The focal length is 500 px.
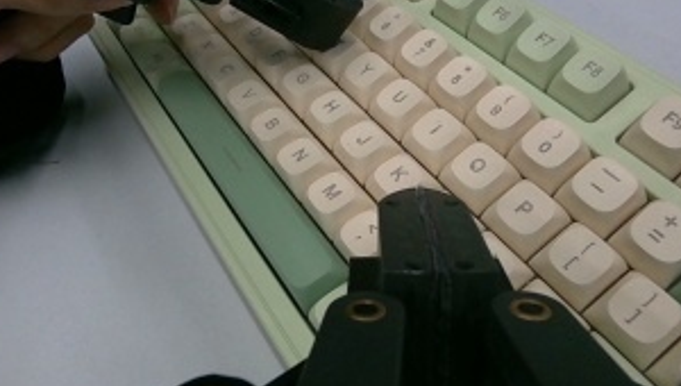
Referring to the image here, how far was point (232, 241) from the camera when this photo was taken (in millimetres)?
159

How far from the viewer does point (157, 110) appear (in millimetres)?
199

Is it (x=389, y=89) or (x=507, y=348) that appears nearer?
(x=507, y=348)

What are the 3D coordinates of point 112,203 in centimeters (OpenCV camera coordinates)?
(-9.4, 0.4, 21.0)

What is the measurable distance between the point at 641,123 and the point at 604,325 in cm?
5.8

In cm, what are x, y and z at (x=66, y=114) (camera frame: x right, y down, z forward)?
(-13.3, -3.8, 24.9)

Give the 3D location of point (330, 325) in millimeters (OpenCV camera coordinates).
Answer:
(-1, 17, 65)

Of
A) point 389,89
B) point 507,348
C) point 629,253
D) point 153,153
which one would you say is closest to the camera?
point 507,348

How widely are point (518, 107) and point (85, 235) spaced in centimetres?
17.2

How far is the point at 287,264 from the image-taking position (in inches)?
5.71

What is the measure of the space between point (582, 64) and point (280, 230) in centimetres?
10.5

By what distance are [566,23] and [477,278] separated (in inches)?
5.32

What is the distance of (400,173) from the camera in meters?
0.149

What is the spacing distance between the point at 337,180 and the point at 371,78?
4.2 cm

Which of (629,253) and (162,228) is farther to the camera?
(162,228)

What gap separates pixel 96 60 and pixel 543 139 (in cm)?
23.3

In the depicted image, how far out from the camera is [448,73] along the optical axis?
0.161 meters

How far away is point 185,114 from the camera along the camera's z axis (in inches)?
7.46

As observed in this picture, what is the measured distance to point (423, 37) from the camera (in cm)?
17.2

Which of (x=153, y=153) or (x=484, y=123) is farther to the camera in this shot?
(x=153, y=153)

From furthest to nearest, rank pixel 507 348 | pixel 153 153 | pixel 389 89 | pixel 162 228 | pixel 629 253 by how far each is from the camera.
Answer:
pixel 153 153
pixel 162 228
pixel 389 89
pixel 629 253
pixel 507 348

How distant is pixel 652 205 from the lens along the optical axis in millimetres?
120

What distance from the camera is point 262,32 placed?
0.662 ft
